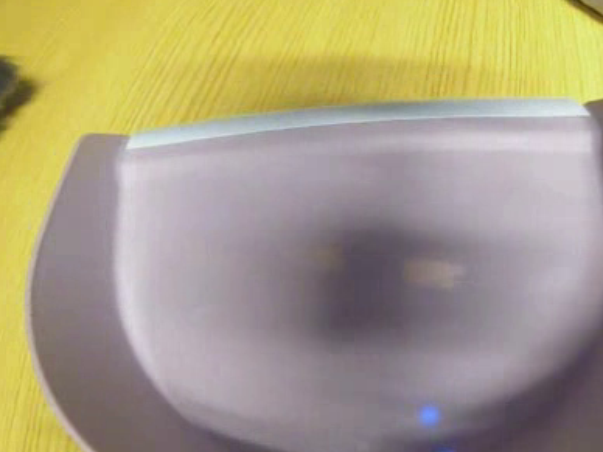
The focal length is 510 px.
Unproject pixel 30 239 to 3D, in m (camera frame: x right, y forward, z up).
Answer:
(-0.124, 0.203, -0.004)

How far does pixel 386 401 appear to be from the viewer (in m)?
0.142

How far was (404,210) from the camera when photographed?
6.40 inches

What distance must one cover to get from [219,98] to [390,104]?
0.093 meters

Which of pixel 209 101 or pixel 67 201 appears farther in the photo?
pixel 209 101

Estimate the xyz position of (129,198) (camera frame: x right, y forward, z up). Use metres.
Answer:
(-0.065, 0.181, 0.013)

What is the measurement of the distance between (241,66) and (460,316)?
0.557 ft

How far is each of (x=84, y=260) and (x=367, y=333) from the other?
0.100 m

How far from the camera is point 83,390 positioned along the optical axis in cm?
12.7

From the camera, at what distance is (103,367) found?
14.3 cm

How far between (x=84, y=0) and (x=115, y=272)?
255mm

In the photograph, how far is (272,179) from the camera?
0.173 metres

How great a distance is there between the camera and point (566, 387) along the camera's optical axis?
5.07 inches

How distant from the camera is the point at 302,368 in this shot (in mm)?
151

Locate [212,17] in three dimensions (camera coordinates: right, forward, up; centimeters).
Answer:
(-5.3, 25.9, 13.5)

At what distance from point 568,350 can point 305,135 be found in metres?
0.119

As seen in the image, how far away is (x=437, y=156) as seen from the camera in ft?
0.534

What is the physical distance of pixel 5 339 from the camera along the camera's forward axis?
0.181 metres

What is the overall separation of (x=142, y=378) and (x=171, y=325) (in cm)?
2.3

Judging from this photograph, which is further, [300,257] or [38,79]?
[38,79]

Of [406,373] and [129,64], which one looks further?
[129,64]
